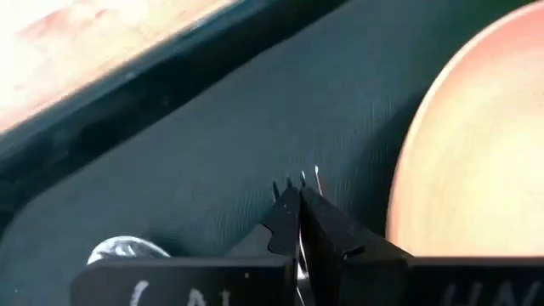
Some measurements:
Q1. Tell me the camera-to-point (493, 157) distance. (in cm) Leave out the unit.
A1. 12.9

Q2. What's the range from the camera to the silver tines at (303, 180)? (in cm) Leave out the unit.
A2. 13.1

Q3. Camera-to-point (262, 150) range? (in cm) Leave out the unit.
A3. 13.6

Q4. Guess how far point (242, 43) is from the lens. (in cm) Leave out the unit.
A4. 13.9

